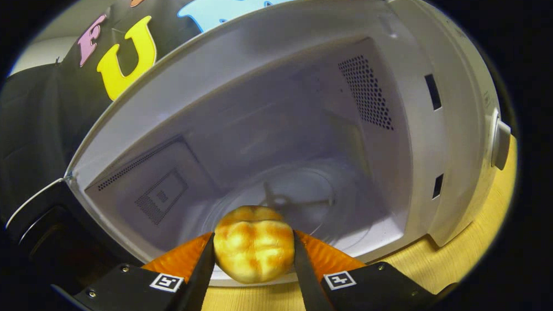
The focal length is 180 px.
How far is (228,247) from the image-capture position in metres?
0.107

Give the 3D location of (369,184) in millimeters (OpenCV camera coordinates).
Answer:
(104, 35, 180)

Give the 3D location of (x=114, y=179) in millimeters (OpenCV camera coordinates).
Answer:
(-163, 26, 128)

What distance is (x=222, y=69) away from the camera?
0.249ft

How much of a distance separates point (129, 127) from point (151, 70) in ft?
0.141

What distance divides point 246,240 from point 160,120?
4.06 inches

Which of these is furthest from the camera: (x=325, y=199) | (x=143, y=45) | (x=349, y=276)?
(x=143, y=45)

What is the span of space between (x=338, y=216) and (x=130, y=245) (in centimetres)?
21.7

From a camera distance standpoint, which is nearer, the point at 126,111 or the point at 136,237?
the point at 126,111

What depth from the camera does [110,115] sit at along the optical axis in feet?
0.249

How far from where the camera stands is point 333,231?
0.505ft

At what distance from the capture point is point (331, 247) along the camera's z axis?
4.26 inches

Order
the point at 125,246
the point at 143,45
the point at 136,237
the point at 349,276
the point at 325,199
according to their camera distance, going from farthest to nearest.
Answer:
1. the point at 143,45
2. the point at 325,199
3. the point at 136,237
4. the point at 125,246
5. the point at 349,276

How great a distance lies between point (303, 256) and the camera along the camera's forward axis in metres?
0.099

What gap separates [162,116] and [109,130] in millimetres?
49

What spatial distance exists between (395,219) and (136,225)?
0.262m

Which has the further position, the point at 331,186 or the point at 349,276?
the point at 331,186

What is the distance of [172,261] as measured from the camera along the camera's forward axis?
7.9 centimetres

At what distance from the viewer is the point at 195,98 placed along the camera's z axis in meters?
0.081

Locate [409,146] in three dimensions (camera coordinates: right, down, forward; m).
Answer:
(0.081, -0.008, 0.088)

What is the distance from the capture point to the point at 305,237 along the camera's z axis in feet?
0.414

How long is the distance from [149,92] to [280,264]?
0.148 m

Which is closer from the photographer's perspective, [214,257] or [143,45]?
[214,257]
